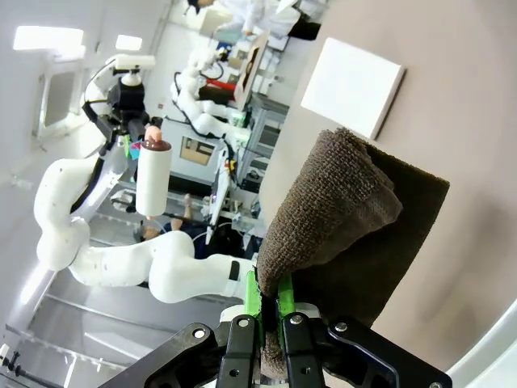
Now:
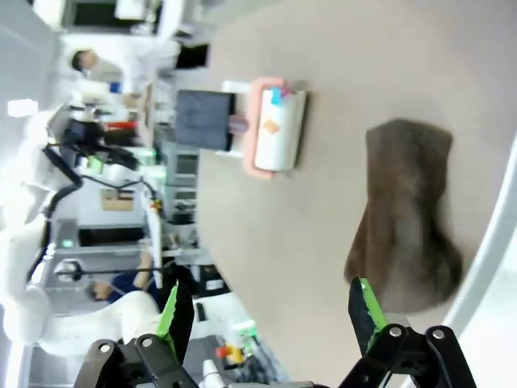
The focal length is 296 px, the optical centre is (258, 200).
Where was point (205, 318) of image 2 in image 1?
[237, 279]
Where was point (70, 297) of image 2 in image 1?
[118, 228]
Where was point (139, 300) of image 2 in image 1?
[178, 240]
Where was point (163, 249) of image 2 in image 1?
[223, 209]
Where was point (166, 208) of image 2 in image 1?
[239, 171]
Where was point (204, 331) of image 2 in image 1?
[232, 290]
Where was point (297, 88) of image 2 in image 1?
[396, 62]
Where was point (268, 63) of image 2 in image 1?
[374, 36]
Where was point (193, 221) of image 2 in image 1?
[258, 190]
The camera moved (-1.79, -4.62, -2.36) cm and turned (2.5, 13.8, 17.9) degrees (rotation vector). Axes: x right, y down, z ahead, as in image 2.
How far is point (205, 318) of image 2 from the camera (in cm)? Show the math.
Match in image 1: (237, 279)
Lens distortion: too large to triangulate
Estimated depth ≈ 73.7 cm
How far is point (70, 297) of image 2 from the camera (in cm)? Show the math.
Match in image 1: (118, 228)
Lens distortion: too large to triangulate
Estimated depth ≈ 345.7 cm
